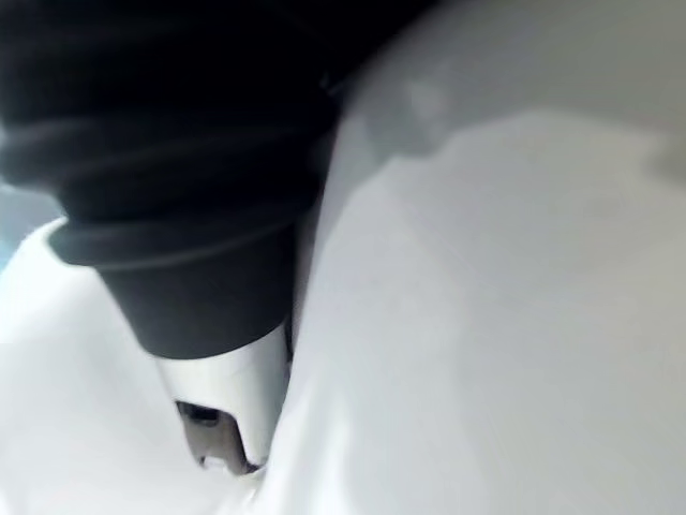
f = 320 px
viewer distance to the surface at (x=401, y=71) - 7 centimetres
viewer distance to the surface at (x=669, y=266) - 4 centimetres
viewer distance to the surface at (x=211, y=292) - 7 centimetres
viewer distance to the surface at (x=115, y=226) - 6 centimetres
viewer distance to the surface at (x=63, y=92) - 5 centimetres
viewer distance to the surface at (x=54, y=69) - 5 centimetres
